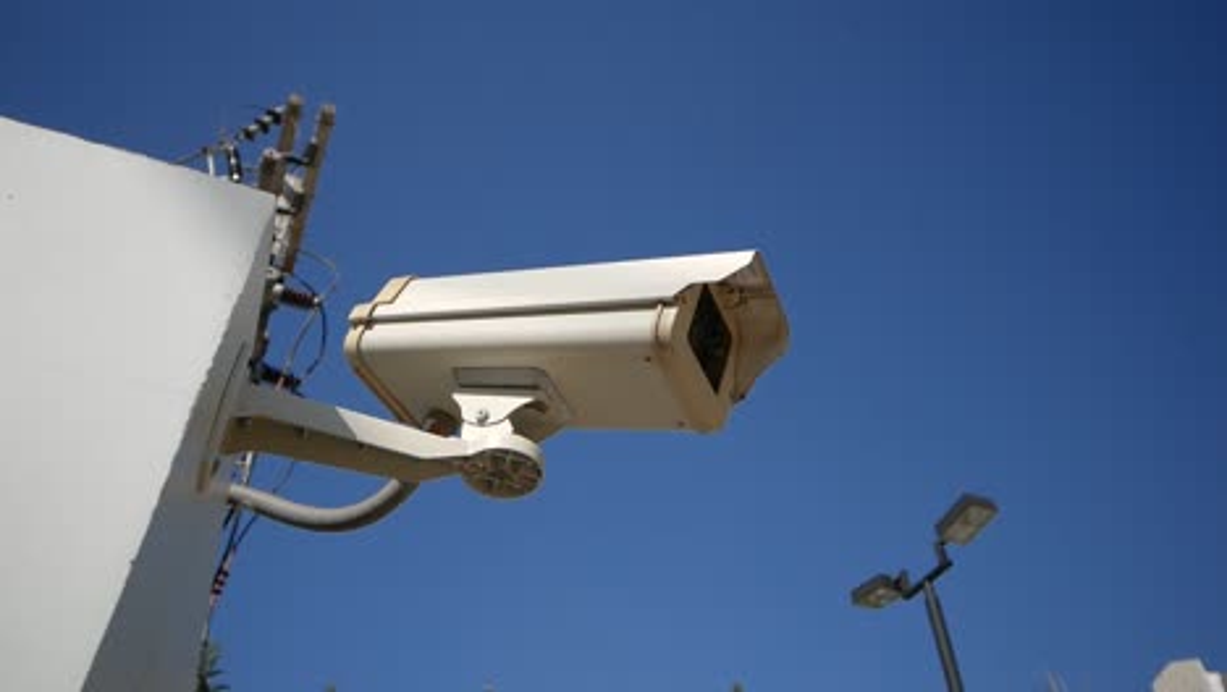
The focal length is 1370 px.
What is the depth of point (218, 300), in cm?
86.6
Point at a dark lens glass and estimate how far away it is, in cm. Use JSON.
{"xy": [711, 339], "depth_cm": 109.9}
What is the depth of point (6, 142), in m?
0.884
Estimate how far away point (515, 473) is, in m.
1.050
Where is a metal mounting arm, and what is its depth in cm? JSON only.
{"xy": [350, 439], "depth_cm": 101.9}
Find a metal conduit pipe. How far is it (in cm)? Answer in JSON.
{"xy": [339, 512], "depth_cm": 126.1}
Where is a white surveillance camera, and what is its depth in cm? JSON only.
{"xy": [572, 342], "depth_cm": 104.1}
